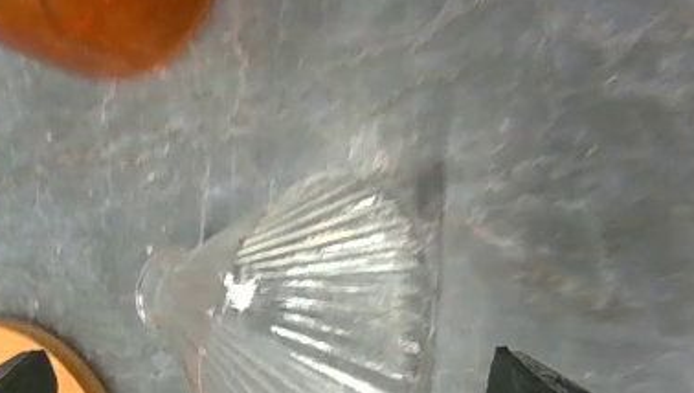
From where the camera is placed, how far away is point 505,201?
249 mm

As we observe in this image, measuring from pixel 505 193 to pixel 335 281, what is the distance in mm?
64

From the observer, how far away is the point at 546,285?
247mm

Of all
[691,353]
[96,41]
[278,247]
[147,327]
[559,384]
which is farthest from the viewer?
[147,327]

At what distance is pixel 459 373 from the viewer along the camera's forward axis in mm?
258

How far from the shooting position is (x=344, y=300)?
27.0 centimetres

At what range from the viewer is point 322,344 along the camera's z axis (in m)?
0.274

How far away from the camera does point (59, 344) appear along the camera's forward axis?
0.313 meters

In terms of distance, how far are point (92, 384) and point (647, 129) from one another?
219 mm

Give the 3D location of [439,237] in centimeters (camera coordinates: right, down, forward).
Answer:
(2.9, 1.4, 25.7)

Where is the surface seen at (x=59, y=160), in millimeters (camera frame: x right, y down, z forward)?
(-115, -14, 309)

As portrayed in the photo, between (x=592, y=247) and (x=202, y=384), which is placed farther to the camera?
(x=202, y=384)

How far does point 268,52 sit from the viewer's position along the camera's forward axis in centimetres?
27.4

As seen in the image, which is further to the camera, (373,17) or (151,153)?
(151,153)

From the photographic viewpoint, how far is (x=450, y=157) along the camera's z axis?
10.02 inches

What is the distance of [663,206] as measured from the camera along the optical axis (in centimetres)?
23.4

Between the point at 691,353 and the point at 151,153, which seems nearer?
the point at 691,353

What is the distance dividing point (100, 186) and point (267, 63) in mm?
84

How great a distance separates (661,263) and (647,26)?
0.219ft

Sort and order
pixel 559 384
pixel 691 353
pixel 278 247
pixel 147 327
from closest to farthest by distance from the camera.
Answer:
pixel 559 384 → pixel 691 353 → pixel 278 247 → pixel 147 327

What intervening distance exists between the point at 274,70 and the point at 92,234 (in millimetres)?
100

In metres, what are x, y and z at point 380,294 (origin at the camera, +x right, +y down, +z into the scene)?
(0.011, 0.033, 0.266)
